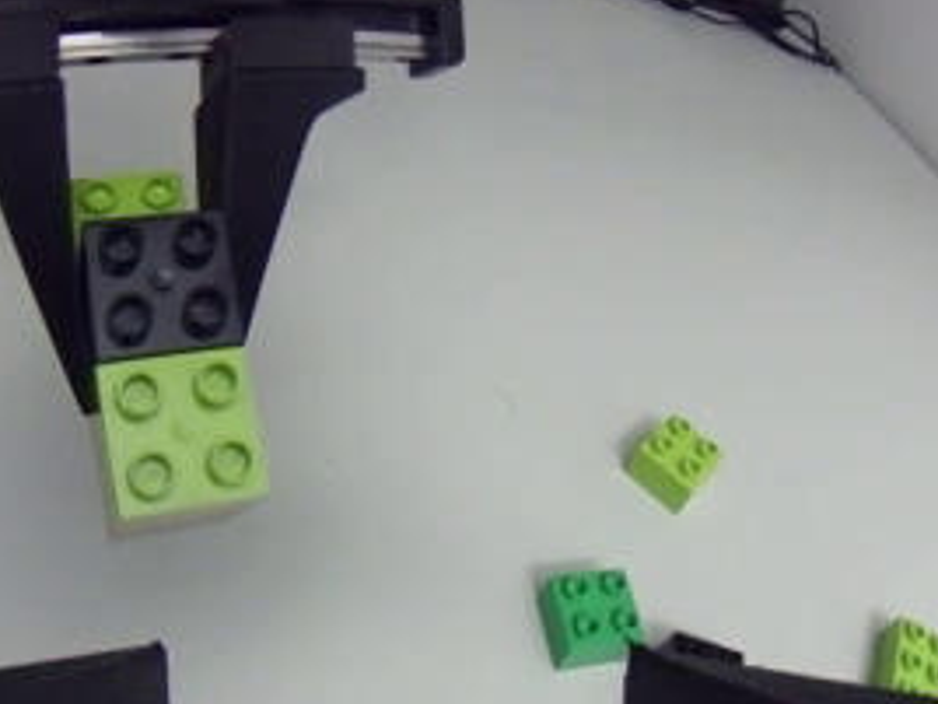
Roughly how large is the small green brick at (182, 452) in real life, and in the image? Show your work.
Real span ≈ 3.2 cm
Endpoints: (170, 354), (190, 514)
Span in pixels = √((190 - 170)² + (514 - 354)²) = 161 px
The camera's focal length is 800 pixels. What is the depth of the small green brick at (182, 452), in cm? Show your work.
Depth = focal length × real span / span in pixels = 800 × 3.2 / 161 = 15.9 cm
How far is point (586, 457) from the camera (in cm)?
35.3
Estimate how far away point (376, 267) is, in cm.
40.8
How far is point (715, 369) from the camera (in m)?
0.402
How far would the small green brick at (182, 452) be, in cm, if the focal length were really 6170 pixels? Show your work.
Depth = focal length × real span / span in pixels = 6170 × 3.2 / 161 = 122.6 cm
